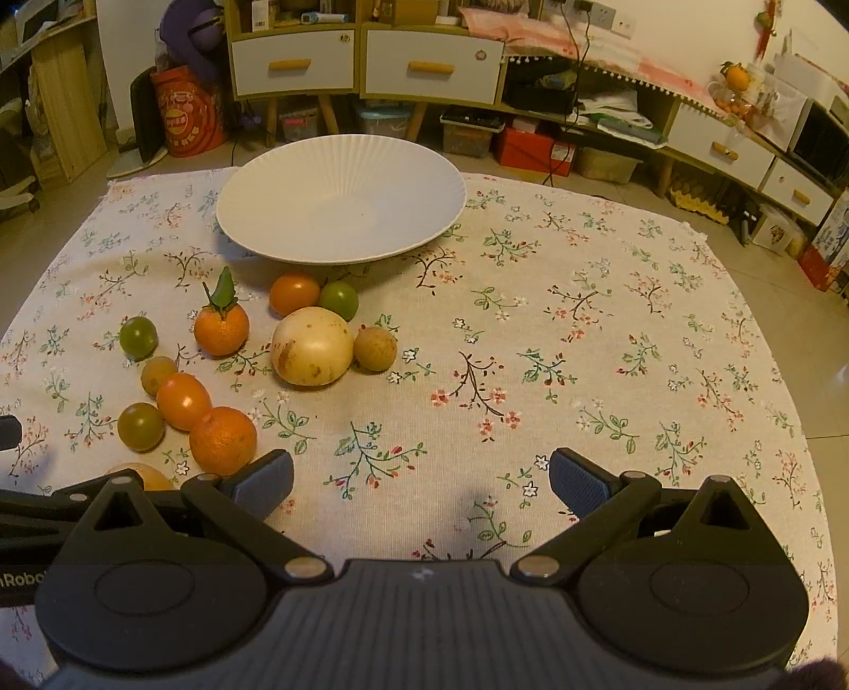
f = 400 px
Q: narrower than 4 centimeters, the tan round fruit at x=375, y=346? True or false?
A: true
Q: Distance between the tan round fruit at x=375, y=346 and the orange fruit at x=222, y=441 please
(in centimetres)
A: 10.2 centimeters
Q: In terms of distance to the camera, which is greater: the orange fruit at x=222, y=441 or the white plate at x=343, y=197?
A: the white plate
Q: Using depth, how far is the flowered cloth at x=588, y=324 from the white plate at x=343, y=197, in centimetres?
A: 24.6 centimeters
